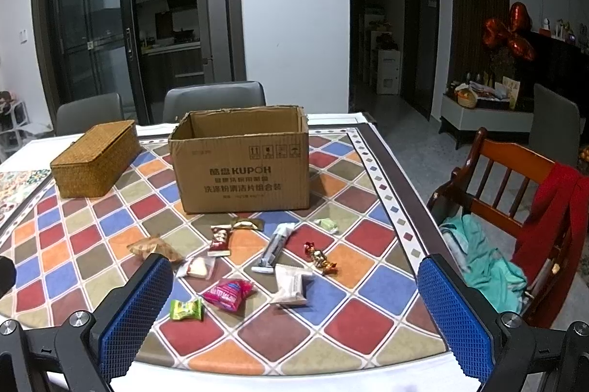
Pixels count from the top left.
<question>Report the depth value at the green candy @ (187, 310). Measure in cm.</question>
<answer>33.2 centimetres</answer>
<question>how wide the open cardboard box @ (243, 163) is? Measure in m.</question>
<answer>0.229 metres</answer>
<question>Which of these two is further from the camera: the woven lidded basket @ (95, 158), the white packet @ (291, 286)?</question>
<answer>the woven lidded basket</answer>
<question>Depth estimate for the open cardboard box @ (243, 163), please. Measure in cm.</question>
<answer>47.6 centimetres</answer>
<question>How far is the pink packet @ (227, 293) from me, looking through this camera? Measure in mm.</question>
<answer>335 millimetres</answer>
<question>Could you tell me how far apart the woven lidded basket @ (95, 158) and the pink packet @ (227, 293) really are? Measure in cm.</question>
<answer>45.5 centimetres</answer>
